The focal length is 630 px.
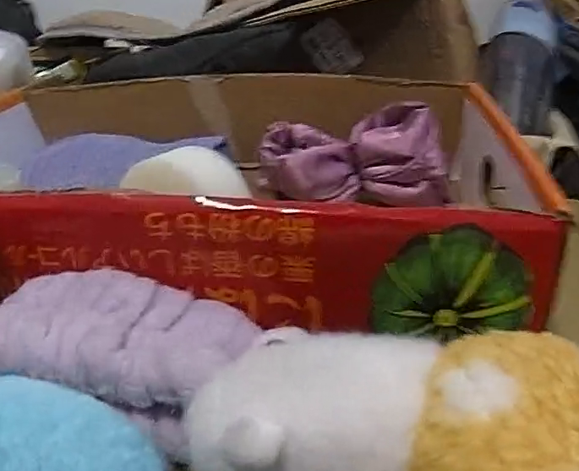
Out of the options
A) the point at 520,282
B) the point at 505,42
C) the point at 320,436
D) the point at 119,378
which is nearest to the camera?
the point at 320,436

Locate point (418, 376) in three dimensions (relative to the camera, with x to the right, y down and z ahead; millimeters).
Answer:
(33, 33, 152)

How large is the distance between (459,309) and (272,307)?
66 millimetres

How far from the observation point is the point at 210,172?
27.5cm

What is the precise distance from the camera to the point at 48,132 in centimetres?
44.2

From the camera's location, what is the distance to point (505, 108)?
1.718 feet

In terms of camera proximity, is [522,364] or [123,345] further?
[123,345]

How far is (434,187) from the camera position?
0.362m

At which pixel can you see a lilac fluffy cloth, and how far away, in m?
(112, 331), 0.191 m

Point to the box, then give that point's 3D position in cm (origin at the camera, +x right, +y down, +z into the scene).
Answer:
[231, 246], at (-2.0, 0.4, 21.2)

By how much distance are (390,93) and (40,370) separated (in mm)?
294

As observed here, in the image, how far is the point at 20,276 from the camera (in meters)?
0.229

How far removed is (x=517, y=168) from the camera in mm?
258

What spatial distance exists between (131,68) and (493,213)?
14.72 inches

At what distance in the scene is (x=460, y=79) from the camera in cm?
55.7

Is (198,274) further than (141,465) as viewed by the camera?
Yes

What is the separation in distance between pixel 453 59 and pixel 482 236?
15.80 inches

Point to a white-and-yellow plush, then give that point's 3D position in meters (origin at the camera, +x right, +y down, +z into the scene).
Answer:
(425, 424), at (0.033, 0.042, 0.141)

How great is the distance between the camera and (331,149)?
0.356 meters

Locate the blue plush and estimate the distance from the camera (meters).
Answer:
(19, 466), 0.133 meters

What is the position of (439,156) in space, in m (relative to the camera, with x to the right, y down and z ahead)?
(0.087, -0.048, 0.357)
